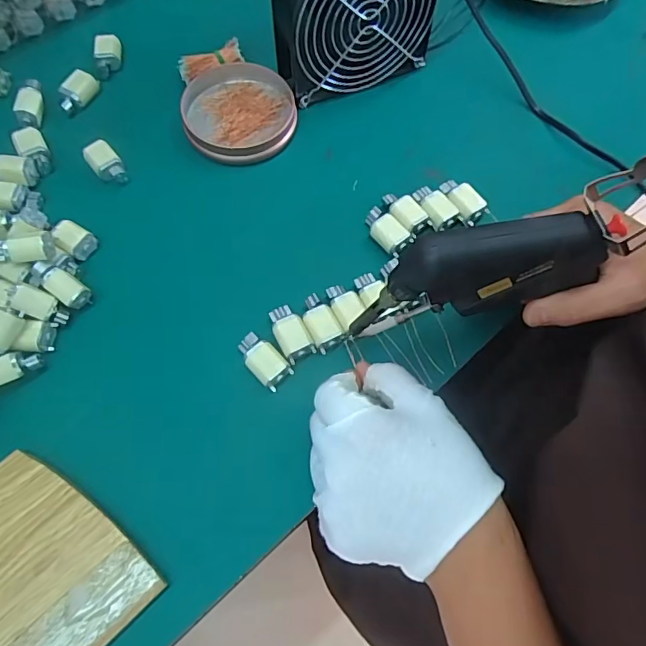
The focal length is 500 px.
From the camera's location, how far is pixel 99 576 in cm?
27.1

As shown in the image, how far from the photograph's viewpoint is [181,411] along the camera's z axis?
323 millimetres

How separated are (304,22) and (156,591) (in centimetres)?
37.4

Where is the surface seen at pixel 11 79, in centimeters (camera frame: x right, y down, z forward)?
(-25.4, -19.9, 40.5)

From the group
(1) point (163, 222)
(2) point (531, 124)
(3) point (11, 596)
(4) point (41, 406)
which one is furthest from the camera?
(2) point (531, 124)

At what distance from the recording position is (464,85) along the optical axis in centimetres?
43.0

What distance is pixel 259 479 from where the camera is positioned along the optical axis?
0.302 meters

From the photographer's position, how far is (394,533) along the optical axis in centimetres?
24.6

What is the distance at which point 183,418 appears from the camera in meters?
0.321

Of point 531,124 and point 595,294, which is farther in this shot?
point 531,124

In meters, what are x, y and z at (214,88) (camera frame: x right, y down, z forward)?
(-0.091, -0.195, 0.414)

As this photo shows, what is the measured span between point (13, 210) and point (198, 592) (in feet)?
0.941

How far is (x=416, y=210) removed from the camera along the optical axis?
360 mm

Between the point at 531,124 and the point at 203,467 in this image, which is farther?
the point at 531,124

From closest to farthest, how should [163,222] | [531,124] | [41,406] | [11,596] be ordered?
[11,596], [41,406], [163,222], [531,124]

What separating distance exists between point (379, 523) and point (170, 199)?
0.915 feet

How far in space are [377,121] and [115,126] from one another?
216 millimetres

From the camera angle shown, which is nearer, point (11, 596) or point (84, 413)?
point (11, 596)

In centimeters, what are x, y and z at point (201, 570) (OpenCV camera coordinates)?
(-6.8, 13.9, 27.7)

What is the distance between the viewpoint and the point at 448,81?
0.434 metres

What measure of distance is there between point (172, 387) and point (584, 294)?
261 millimetres

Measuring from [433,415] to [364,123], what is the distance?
263 millimetres

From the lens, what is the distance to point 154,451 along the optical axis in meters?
0.310
